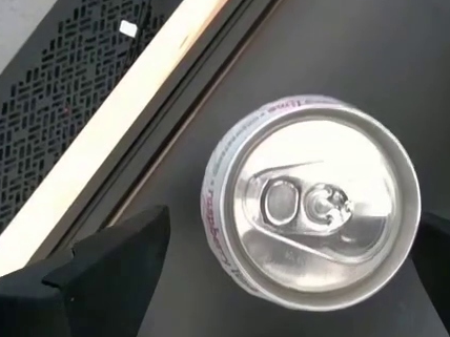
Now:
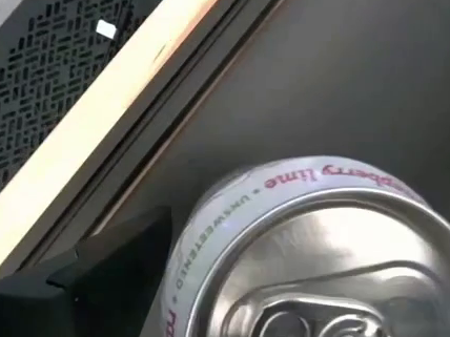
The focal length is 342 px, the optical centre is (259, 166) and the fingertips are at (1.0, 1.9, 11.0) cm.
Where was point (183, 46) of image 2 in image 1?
[203, 35]
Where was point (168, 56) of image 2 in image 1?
[191, 44]
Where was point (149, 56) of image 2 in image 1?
[176, 44]
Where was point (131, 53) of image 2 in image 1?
[160, 42]
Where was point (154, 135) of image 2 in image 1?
[179, 111]
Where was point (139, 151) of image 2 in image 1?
[169, 123]
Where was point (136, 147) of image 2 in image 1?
[163, 123]
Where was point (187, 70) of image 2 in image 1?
[207, 55]
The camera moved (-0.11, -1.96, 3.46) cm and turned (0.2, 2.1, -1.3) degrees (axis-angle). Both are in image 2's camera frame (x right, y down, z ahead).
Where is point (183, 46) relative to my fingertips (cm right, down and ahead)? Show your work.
Match in image 1: (203, 35)
Lens distortion: small
Without the rotation = (203, 35) rotated by (-0.2, -2.1, 1.3) degrees = (193, 34)
Disparity in y = 34 - 46 = -12 px
Pixels from centre = 34 - 166 = -132 px
Depth = (focal length * move down - pixels from centre * move ahead) / disparity = (342 * (-1.96) - (-132) * 3.46) / (-12) = (-670.32 - (-456.72)) / (-12) = -213.6 / (-12) = 17.8 cm
Right of the camera = (x - centre x) * depth / focal length = (183 - 259) * 17.8 / 342 = -4.0 cm
Down from the camera = (y - centre y) * depth / focal length = (46 - 166) * 17.8 / 342 = -6.2 cm
Offset = (right, down, depth) - fingertips = (-4.0, -6.2, 17.8) - (1.0, 1.9, 11.0) = (-5.0, -8.1, 6.8) cm
Between the fingers? no
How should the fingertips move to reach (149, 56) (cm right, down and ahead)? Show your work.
Match in image 1: (176, 44)
Lens distortion: small
Without the rotation = (176, 44) rotated by (-0.2, -2.1, 1.3) degrees = (166, 42)
Disparity in x = 166 - 149 = 17 px
Pixels from centre = 166 - 259 = -93 px
Depth = (focal length * move right - pixels from centre * move ahead) / disparity = (342 * (-0.11) - (-93) * 3.46) / 17 = (-37.62 - (-321.78)) / 17 = 284.16 / 17 = 16.7 cm
Right of the camera = (x - centre x) * depth / focal length = (149 - 259) * 16.7 / 342 = -5.4 cm
Down from the camera = (y - centre y) * depth / focal length = (56 - 166) * 16.7 / 342 = -5.4 cm
Offset = (right, down, depth) - fingertips = (-5.4, -5.4, 16.7) - (1.0, 1.9, 11.0) = (-6.4, -7.3, 5.7) cm
Between the fingers? no
